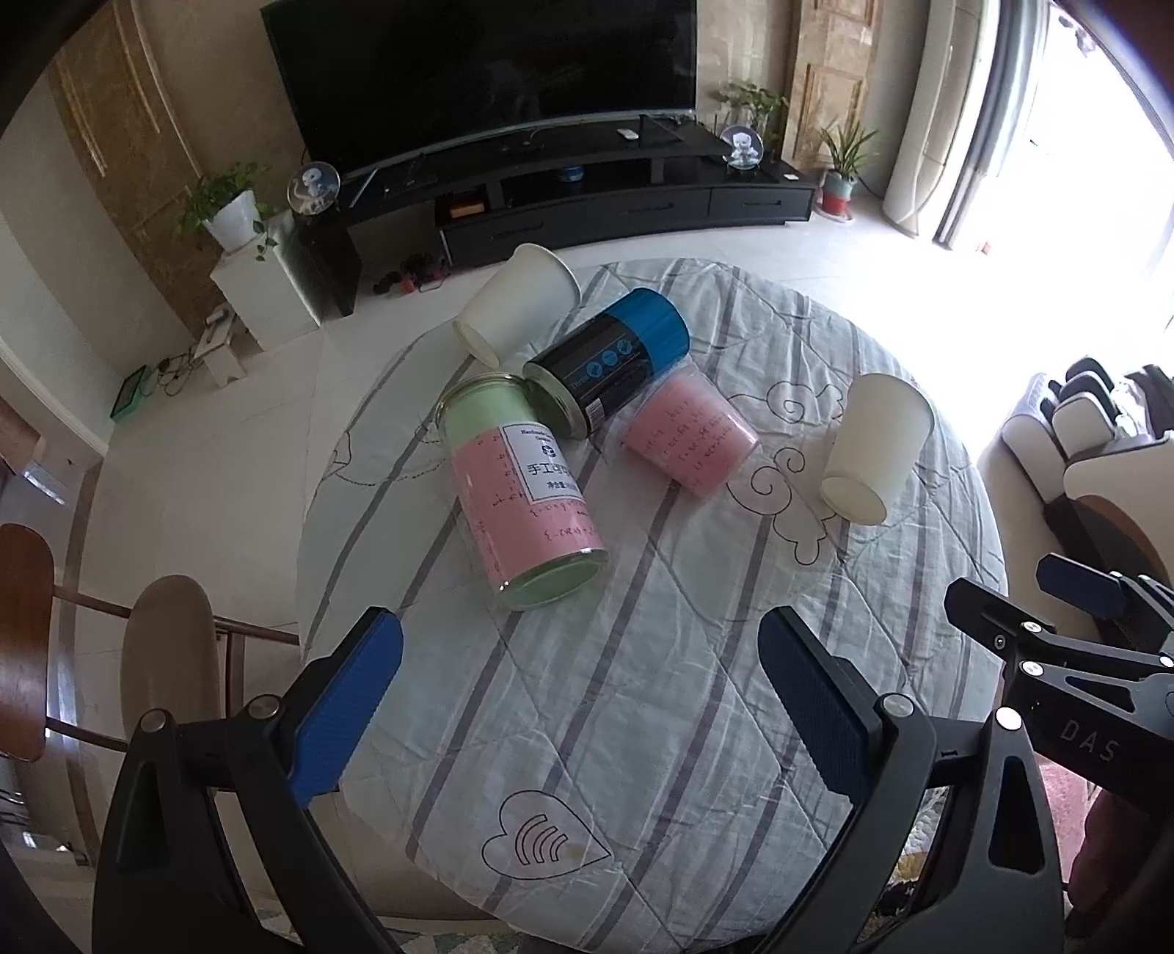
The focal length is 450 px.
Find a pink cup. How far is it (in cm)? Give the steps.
Pixel: (687, 428)
Opposite edges: (649, 395), (734, 471)
Apparent size = √((734 - 649)² + (471 - 395)²) = 114 px
Physical size ≈ 6.7 cm
Depth = focal length × physical size / apparent size = 450 × 6.7 / 114 = 26.4 cm
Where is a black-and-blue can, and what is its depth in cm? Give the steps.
Pixel: (601, 365)
Opposite edges: (582, 325), (632, 398)
Apparent size = √((632 - 582)² + (398 - 325)²) = 88 px
Physical size ≈ 5.9 cm
Depth = focal length × physical size / apparent size = 450 × 5.9 / 88 = 30.2 cm
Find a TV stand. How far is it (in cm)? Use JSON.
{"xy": [666, 180], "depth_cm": 140.6}
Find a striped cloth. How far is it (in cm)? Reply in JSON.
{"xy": [596, 766], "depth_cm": 22.0}
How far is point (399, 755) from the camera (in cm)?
22.4
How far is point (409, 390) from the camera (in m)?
0.356
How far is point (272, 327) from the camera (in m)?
1.410
